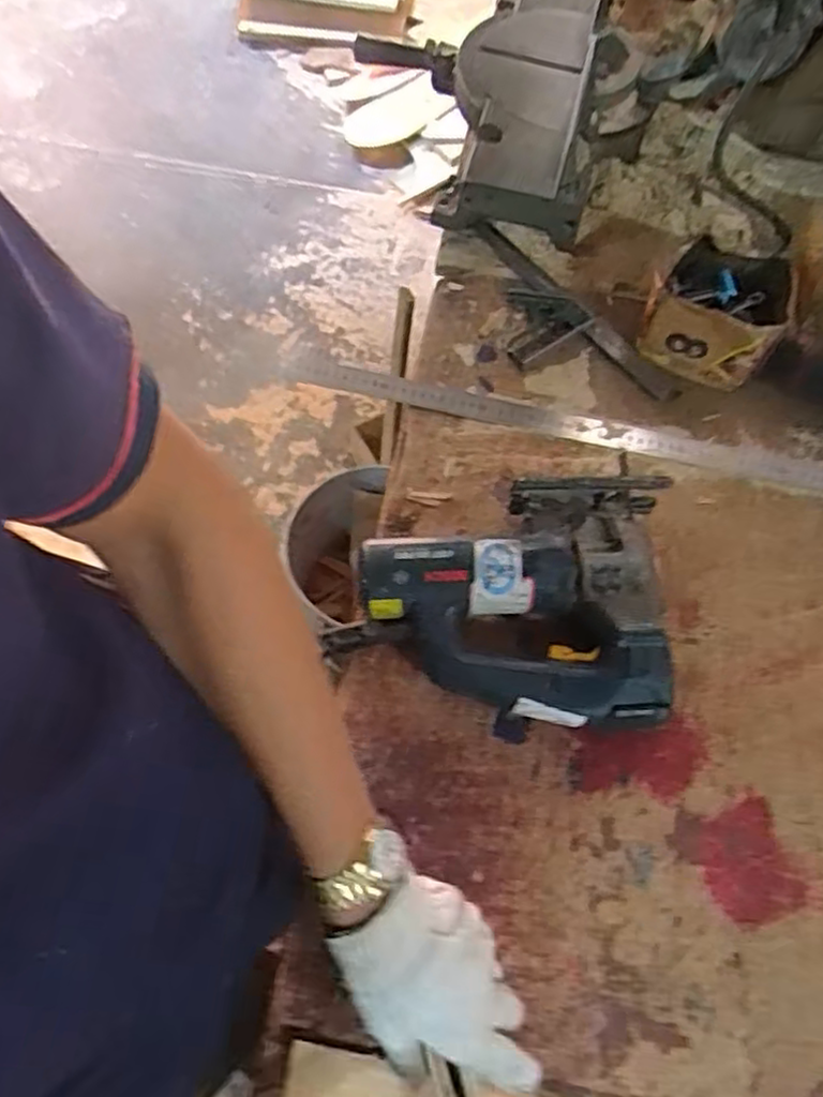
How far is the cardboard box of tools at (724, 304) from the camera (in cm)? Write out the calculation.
Edge pixels: (710, 237), (674, 376)
True size: about 13.9 cm
Size in the image = sqrt((710 - 674)^2 + (376 - 237)^2) = 144 px
Focal length: about 750 px
Depth = focal length * true size / size in the image = 750 * 13.9 / 144 = 72.4 cm
